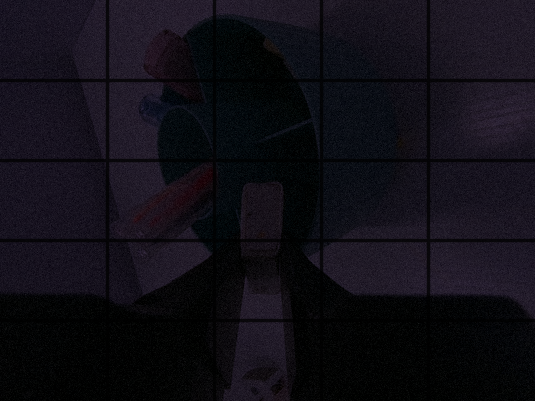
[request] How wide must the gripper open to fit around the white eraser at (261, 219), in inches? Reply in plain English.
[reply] 0.6 inches or so.
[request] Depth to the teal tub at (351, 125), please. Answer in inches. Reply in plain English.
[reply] That's 6.2 inches.
